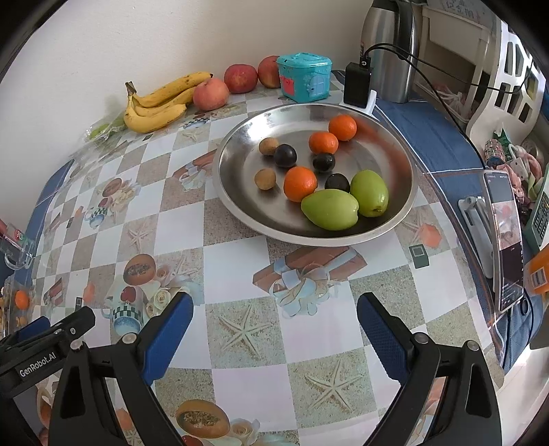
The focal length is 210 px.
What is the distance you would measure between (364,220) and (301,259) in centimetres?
7.3

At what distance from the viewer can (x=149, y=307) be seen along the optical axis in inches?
7.28

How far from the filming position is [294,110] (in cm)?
27.1

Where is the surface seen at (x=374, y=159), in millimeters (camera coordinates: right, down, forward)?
(132, -101, 240)

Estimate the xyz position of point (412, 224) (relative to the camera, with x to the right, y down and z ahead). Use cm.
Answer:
(15.2, -1.3, 19.4)

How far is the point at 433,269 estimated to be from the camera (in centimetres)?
16.8

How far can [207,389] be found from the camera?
0.471 ft

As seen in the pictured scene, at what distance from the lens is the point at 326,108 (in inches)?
10.40

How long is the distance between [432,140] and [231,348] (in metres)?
0.418

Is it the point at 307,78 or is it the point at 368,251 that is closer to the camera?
the point at 368,251

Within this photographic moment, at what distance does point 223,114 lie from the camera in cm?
33.5

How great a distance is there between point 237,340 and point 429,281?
0.191 m

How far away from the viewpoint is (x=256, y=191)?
238 mm

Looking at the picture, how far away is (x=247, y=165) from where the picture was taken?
0.258 m

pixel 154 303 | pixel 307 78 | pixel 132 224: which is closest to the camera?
pixel 154 303

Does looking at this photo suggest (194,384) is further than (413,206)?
No

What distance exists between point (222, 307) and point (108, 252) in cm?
19.5
